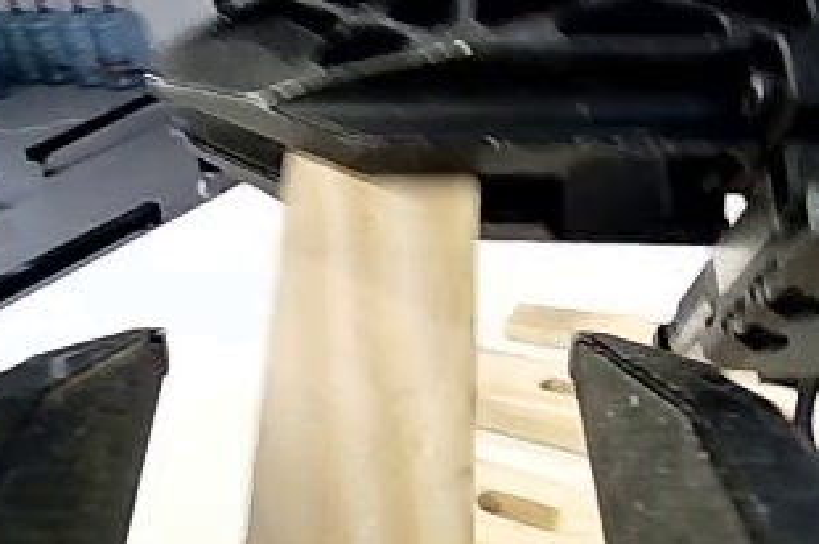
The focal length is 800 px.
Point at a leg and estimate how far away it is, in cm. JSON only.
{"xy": [365, 471], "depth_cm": 9.2}
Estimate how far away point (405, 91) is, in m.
0.099
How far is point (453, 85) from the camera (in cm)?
9.9
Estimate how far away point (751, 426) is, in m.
0.070
